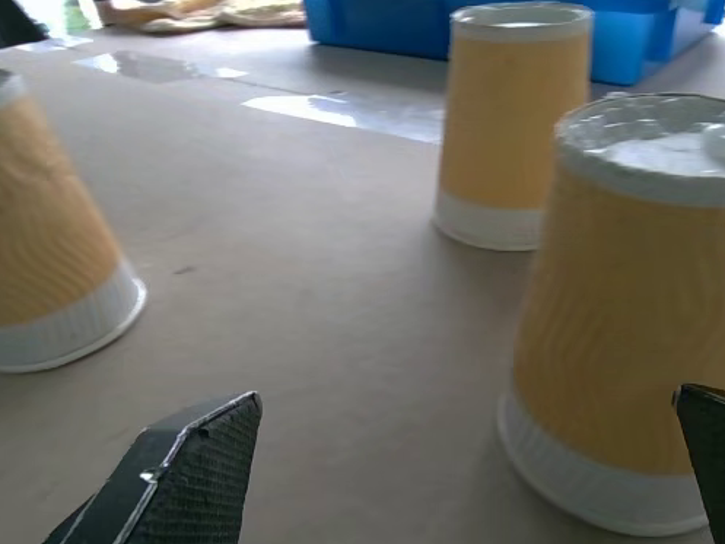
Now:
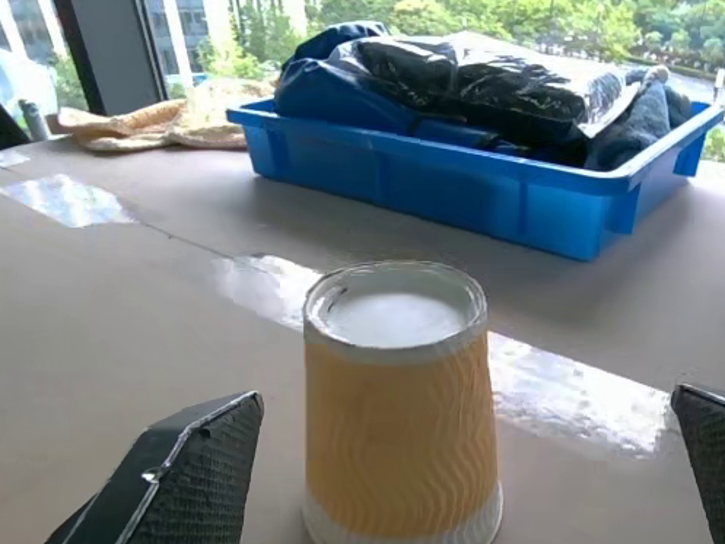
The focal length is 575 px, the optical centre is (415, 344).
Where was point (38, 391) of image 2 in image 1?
[184, 174]
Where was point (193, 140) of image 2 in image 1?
[243, 19]
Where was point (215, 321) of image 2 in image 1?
[315, 131]
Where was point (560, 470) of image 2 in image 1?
hidden
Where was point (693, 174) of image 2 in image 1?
[719, 22]
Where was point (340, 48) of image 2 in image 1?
out of view
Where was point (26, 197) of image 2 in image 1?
[100, 66]
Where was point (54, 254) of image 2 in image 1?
[151, 99]
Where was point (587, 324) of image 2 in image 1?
hidden
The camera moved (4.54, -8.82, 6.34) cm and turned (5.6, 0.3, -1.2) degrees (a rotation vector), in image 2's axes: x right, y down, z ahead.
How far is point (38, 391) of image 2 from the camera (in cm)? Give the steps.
Match in image 1: (184, 174)
Lens distortion: too large to triangulate
Estimated depth ≈ 26.1 cm
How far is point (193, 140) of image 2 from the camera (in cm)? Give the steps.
Match in image 1: (243, 19)
Lens distortion: small
With the camera's turn undone = (243, 19) rotated by (-5.6, -0.3, 1.2) degrees = (254, 86)
Shift in x = 254 − 193 = 61 px
Pixels from centre = 254 − 415 = -161 px
Depth = (focal length × move right − pixels from centre × move ahead) / shift = (575 × 4.54 − (-161) × 6.34) / 61 = (2610.5 − (-1020.74)) / 61 = 3631.24 / 61 = 59.5 cm
